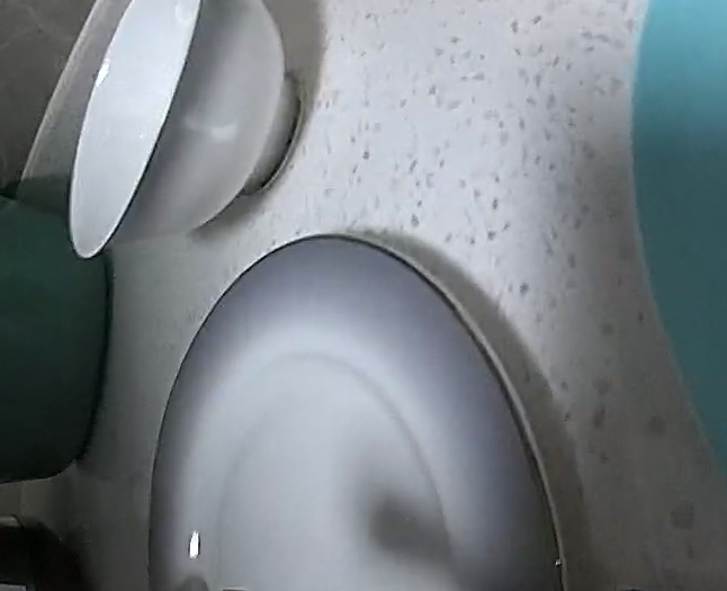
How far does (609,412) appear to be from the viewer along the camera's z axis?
0.399ft

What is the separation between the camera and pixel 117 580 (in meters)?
0.320

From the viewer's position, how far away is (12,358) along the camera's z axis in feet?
1.073

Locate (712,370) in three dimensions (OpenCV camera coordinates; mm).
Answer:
(52, 10, 92)

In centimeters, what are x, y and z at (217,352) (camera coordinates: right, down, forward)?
(-5.1, 1.9, 23.4)

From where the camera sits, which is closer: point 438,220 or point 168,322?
point 438,220

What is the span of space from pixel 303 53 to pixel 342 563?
17.8 centimetres

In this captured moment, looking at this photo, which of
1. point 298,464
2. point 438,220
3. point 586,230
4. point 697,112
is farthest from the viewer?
point 298,464

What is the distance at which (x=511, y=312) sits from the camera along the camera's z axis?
5.74 inches

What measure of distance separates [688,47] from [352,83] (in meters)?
0.125

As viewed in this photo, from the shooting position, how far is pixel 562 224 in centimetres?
13.9

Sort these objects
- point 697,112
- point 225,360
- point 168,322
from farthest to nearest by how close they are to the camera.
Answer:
point 168,322 → point 225,360 → point 697,112

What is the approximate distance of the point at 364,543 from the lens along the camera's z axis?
16.9 centimetres

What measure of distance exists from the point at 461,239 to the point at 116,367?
25.1 centimetres

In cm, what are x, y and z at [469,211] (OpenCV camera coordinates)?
(2.5, -2.0, 16.2)

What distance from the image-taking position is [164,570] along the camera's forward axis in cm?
25.2

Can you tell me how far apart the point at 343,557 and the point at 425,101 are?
0.414 ft

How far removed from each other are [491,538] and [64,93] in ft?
1.142

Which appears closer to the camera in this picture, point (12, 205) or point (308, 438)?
point (308, 438)

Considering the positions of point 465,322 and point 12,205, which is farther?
point 12,205

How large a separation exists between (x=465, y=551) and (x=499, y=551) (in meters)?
0.012

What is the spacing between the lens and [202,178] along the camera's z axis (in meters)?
0.203

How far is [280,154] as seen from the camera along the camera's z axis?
23.7 centimetres
